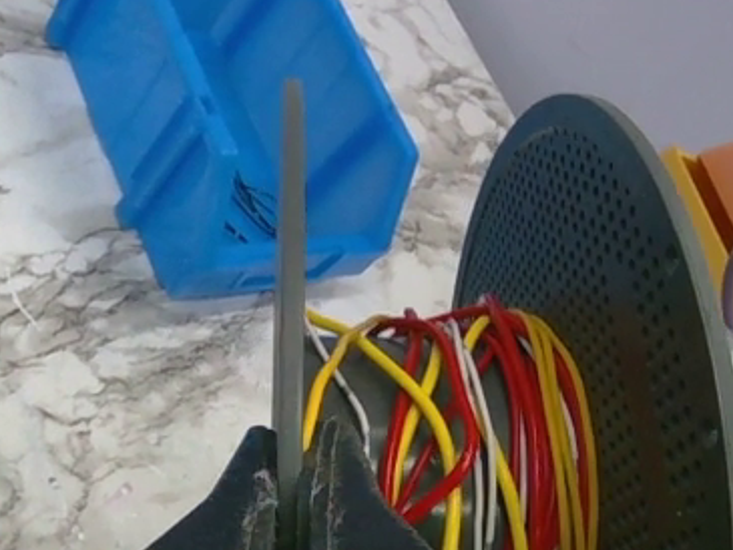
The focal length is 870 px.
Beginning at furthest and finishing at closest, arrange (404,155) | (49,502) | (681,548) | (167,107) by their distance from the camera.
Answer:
(404,155)
(167,107)
(49,502)
(681,548)

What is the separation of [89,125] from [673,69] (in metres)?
0.551

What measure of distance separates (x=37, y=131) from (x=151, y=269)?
0.350ft

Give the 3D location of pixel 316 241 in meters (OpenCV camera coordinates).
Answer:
(-0.031, -0.020, 0.536)

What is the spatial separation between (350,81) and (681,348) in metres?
0.453

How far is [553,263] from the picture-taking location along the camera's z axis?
183mm

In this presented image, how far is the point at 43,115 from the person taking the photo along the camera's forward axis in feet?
1.732

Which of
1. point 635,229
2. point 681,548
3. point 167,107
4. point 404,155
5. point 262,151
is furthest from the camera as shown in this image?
point 262,151

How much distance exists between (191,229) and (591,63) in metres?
0.557

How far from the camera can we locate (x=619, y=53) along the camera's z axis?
34.18 inches

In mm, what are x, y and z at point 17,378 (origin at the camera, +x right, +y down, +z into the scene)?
(-176, 52, 431)

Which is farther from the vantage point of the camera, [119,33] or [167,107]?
[119,33]

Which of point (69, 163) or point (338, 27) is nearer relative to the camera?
point (69, 163)

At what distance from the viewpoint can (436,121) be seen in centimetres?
80.4

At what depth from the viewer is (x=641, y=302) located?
0.502 feet

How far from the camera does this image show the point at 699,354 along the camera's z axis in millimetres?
137

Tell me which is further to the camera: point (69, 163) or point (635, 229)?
point (69, 163)

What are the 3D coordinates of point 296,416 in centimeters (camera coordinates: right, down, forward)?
(-1.0, 2.1, 12.7)

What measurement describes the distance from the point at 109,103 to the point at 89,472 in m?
0.227

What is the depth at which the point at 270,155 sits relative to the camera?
0.627 metres

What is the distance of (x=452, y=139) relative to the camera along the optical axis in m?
0.804

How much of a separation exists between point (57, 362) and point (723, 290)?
1.404 ft

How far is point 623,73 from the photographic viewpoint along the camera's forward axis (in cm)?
86.6
